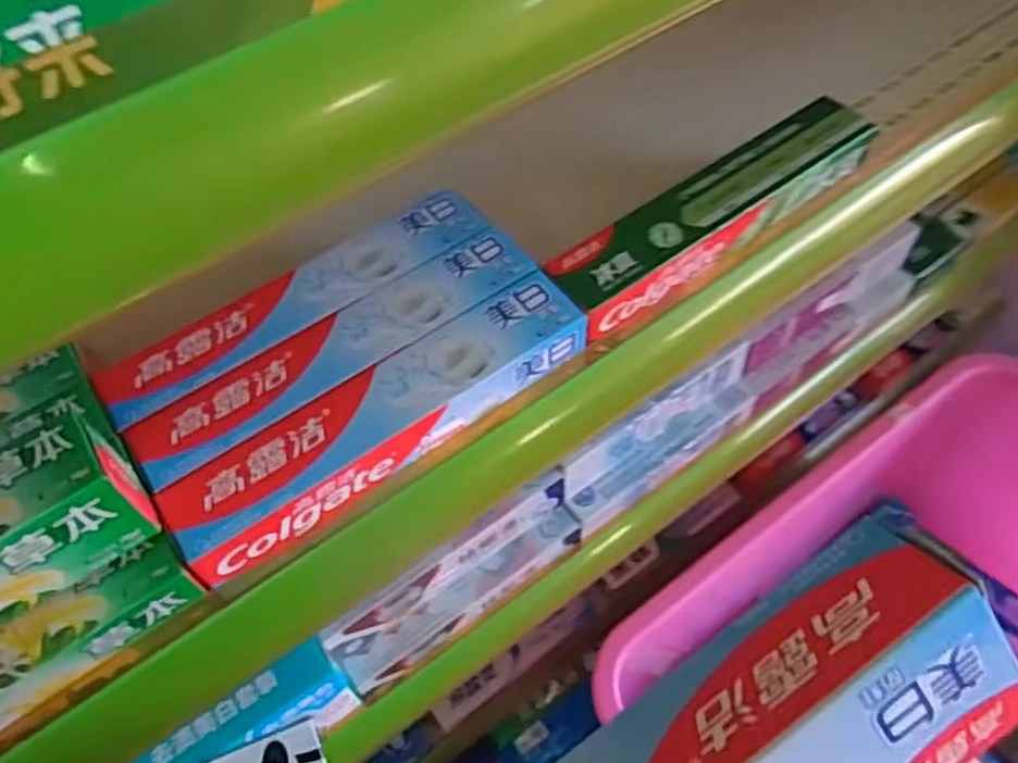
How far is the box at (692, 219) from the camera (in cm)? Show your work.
Opposite edges: (574, 300), (867, 118)
Actual size: about 18.5 cm
Size in the image = sqrt((867 - 574)^2 + (300 - 118)^2) = 345 px
Focal length: about 800 px
Distance = focal length * actual size / size in the image = 800 * 18.5 / 345 = 42.9 cm
